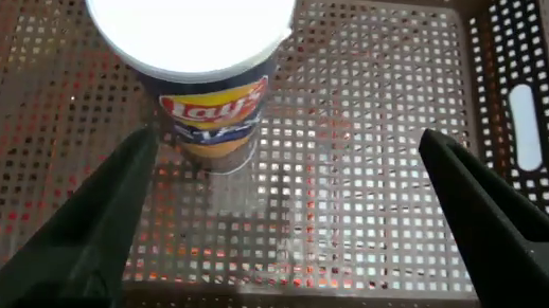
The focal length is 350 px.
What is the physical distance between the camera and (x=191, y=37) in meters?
0.133

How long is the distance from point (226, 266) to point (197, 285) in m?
0.028

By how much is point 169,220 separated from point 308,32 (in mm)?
236

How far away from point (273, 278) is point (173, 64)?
22.5 centimetres

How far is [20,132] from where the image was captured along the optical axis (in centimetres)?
31.6

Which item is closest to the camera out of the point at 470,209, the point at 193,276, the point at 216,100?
the point at 470,209

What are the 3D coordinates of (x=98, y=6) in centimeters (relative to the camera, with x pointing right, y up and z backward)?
(-6.5, 5.5, -12.7)

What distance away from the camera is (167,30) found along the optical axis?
132 mm

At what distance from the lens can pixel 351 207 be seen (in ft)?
1.073

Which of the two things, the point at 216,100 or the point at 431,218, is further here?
the point at 431,218

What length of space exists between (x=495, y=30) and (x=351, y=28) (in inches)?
5.46

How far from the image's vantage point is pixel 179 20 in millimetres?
134

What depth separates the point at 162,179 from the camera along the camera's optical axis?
0.314 meters

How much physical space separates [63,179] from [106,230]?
10.78 inches

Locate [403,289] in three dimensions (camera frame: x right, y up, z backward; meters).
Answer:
(0.112, -0.118, -0.310)

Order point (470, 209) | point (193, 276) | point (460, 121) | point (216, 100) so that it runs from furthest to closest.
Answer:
point (460, 121)
point (193, 276)
point (216, 100)
point (470, 209)

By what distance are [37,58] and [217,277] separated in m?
0.273

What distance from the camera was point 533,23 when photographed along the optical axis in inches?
12.15

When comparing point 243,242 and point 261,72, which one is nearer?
point 261,72

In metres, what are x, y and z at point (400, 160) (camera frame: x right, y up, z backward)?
(0.123, -0.006, -0.345)

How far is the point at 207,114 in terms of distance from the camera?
0.166 m

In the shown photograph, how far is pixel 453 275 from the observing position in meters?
0.314
